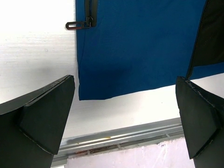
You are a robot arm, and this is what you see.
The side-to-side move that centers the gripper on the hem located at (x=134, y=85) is 1 centimetre right.
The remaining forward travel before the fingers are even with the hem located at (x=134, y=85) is 6 centimetres.
